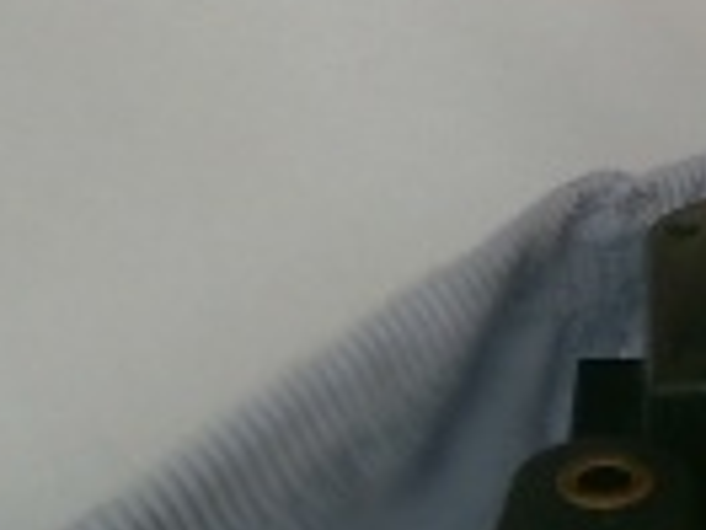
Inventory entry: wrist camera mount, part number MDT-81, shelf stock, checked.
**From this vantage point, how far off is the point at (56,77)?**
approx. 26.7 cm

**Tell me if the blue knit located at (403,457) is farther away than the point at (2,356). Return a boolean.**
false

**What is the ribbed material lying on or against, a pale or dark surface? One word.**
Pale

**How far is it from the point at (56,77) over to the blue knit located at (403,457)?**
approx. 11.8 cm

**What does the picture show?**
A blurry close-up shows blue-grey ribbed fabric against a pale, plain surface, with dark gripper parts at the lower right.

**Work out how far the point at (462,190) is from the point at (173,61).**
approx. 7.1 cm

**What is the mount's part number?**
The part number is MDT-81.

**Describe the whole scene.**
A piece of blue-grey fabric with a ribbed band runs diagonally across the lower part of the view, bunching up toward the right. Behind it is a plain, pale grey surface. Dark parts, one with a brass-coloured ring, fill the lower right corner.

